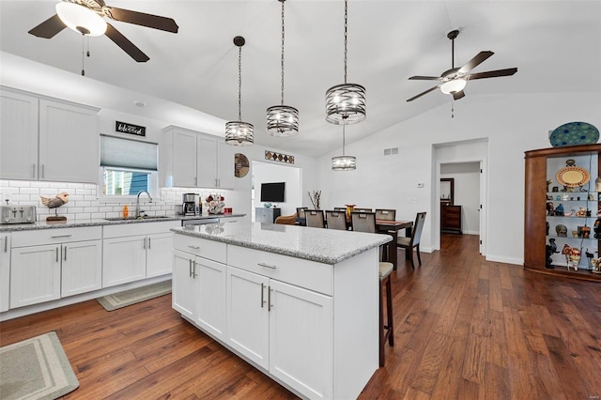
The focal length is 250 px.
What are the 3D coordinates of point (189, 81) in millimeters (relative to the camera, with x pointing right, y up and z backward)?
(-1495, 1596, -3416)

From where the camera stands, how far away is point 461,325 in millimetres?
2443

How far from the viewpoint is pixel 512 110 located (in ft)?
16.0

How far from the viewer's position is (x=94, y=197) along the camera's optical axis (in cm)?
347

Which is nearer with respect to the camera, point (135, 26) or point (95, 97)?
point (135, 26)

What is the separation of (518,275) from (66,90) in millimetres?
6903

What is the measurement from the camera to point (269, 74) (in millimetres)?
3570

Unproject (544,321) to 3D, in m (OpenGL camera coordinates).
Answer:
(2.42, -1.21, -2.53)

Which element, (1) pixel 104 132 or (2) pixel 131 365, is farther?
(1) pixel 104 132

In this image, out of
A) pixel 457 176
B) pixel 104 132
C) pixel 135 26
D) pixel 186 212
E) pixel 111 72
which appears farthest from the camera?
pixel 457 176

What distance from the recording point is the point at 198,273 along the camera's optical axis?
87.0 inches

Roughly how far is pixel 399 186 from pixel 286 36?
4.59m

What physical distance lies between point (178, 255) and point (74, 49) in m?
2.36

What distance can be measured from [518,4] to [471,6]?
16.6 inches

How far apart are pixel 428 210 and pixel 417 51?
139 inches

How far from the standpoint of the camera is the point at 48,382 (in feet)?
5.47

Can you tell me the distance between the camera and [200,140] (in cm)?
443

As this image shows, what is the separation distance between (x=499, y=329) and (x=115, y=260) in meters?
4.21

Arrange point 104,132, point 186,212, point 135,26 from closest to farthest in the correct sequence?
point 135,26 < point 104,132 < point 186,212

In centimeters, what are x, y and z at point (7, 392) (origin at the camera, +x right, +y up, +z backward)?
(-180, -119, -157)

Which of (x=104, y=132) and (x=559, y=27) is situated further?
(x=104, y=132)

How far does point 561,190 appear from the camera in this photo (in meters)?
4.24

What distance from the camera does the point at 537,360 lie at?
6.31 ft
